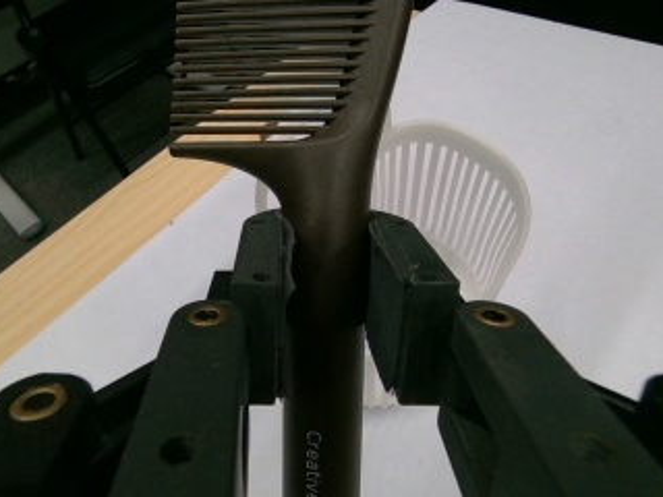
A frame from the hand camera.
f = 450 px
At what distance from the camera does the point at x=587, y=218 appear?
32 cm.
What depth would a depth sensor at the camera report for the point at x=463, y=152?
24 cm.
What is the distance between the camera and the point at x=21, y=317?
32 cm.
i need the depth for the point at x=523, y=224
20 cm.
